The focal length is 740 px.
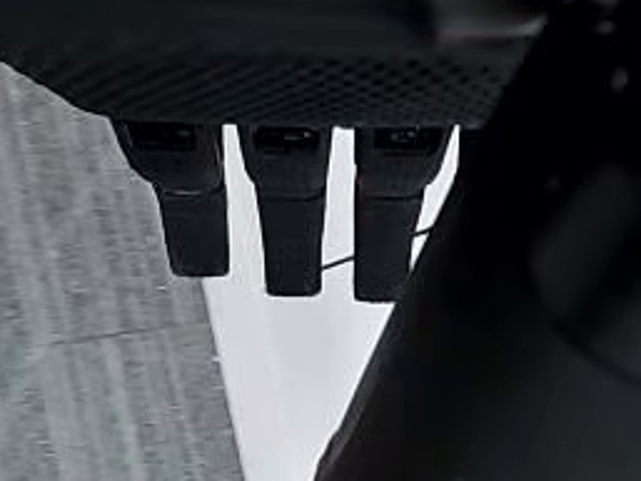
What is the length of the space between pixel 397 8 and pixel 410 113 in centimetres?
3.2

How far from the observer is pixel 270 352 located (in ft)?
2.123

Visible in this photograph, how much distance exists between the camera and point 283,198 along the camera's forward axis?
0.500 feet

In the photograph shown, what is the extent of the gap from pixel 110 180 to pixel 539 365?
683 mm

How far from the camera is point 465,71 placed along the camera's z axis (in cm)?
7.6

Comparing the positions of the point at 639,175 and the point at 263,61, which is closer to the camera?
the point at 639,175

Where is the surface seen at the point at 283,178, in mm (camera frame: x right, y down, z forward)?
(-7, -11, 139)

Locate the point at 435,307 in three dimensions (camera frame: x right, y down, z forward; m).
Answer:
(0.008, 0.005, 0.052)

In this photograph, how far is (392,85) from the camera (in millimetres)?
81

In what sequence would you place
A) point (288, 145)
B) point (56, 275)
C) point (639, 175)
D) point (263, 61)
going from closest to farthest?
point (639, 175) → point (263, 61) → point (288, 145) → point (56, 275)

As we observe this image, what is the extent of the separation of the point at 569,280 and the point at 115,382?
652 millimetres

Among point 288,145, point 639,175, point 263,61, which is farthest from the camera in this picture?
point 288,145

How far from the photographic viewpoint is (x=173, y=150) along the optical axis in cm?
12.3

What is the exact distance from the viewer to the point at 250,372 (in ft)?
2.226

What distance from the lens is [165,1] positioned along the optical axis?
0.055m

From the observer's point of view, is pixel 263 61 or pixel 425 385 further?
pixel 263 61

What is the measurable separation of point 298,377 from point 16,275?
250mm

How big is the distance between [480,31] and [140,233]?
26.27 inches

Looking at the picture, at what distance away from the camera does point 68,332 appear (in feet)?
2.100

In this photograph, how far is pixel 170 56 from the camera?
72 mm

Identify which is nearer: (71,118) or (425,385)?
(425,385)

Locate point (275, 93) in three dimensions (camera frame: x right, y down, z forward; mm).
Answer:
(-5, -16, 86)
